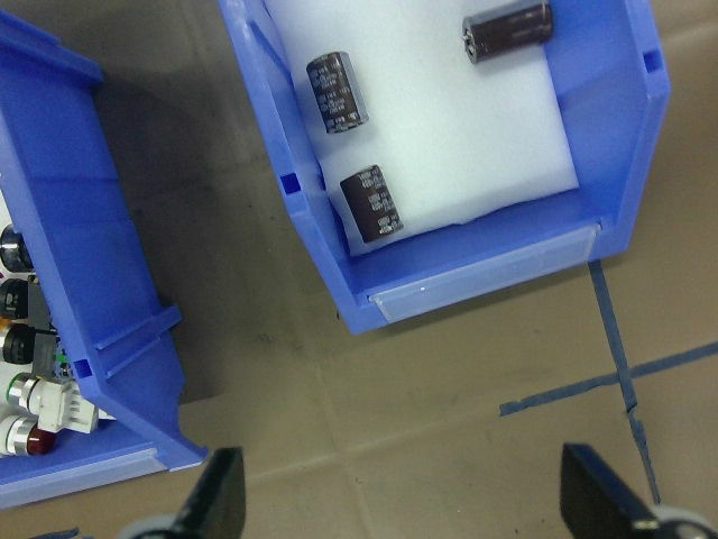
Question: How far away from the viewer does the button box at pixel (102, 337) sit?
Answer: It's about 30.5 centimetres away.

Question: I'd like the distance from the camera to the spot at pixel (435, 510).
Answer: Around 43.9 centimetres.

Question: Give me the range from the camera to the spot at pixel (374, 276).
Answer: Close to 36.3 centimetres.

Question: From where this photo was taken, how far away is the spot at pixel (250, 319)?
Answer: Roughly 41.7 centimetres.

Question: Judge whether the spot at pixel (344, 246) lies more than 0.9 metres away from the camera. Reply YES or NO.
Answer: NO.

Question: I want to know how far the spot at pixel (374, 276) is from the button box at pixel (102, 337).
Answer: Roughly 17.5 centimetres.

